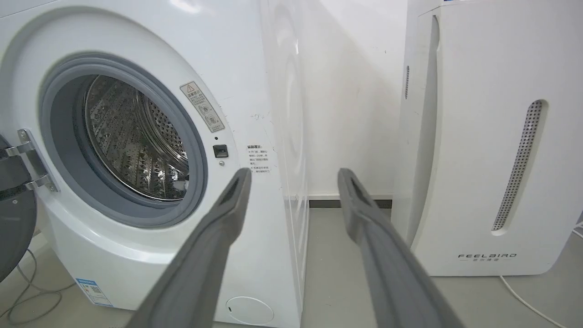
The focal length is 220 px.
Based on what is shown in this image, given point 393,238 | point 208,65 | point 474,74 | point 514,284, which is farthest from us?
point 514,284

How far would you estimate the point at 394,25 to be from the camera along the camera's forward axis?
26.92 inches

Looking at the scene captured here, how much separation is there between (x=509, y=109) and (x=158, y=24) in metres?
0.609

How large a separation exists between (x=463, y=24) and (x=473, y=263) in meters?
0.587

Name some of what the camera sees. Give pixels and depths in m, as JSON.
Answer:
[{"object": "tall white appliance marked FEELBIRD", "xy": [482, 159], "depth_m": 0.455}]

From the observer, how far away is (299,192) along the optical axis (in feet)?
1.995

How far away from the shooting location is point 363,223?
84mm

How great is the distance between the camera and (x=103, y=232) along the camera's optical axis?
50.2cm

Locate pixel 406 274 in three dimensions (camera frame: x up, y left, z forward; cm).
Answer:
(-3.3, -3.4, 6.5)

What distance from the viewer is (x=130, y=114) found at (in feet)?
2.231

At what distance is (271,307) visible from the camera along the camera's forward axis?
19.73 inches

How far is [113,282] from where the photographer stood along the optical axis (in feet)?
1.801

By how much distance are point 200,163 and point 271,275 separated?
26.6cm

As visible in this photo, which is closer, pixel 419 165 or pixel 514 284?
pixel 419 165

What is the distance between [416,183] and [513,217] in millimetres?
227

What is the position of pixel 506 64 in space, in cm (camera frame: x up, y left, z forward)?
(17.6, -38.6, 38.4)

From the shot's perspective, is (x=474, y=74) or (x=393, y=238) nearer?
(x=393, y=238)

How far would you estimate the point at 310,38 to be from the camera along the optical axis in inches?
28.92
